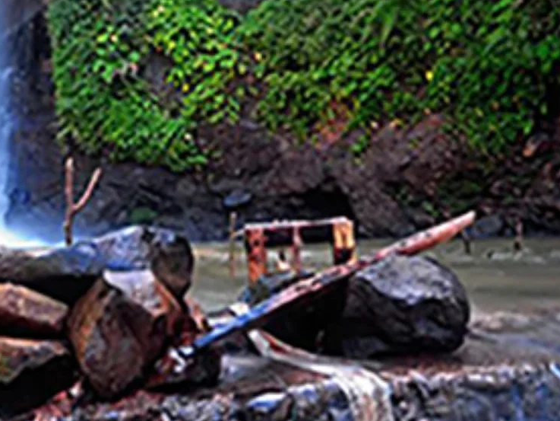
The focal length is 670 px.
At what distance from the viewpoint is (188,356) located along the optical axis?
3.12 meters

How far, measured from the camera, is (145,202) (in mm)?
13966

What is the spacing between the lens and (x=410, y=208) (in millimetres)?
11949

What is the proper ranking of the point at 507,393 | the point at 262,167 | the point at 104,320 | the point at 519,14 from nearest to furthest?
the point at 104,320 < the point at 507,393 < the point at 519,14 < the point at 262,167

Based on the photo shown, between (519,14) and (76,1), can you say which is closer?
(519,14)

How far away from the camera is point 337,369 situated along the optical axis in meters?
3.58

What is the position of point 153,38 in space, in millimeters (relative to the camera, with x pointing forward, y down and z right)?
(14122, -3660, -2691)

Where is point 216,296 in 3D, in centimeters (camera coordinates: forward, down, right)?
(581, 75, -55)

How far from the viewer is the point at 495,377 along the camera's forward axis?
3534 mm

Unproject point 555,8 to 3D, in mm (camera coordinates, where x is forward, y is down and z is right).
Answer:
(10539, -3103, 4241)

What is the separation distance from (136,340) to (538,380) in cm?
215

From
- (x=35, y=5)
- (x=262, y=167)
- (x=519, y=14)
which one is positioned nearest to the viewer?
(x=519, y=14)

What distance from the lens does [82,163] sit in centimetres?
1462

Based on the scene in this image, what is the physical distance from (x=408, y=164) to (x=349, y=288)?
836cm

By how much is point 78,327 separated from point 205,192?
10757 millimetres

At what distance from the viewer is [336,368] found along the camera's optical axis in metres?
3.62

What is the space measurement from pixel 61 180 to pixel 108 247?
41.6 ft

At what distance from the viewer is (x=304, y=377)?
11.1 feet

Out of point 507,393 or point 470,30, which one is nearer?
point 507,393

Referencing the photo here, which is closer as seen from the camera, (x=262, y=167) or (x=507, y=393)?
(x=507, y=393)

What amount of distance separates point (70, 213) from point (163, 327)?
1.92 meters

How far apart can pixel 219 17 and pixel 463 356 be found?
37.3 ft

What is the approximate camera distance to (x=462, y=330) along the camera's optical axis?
151 inches
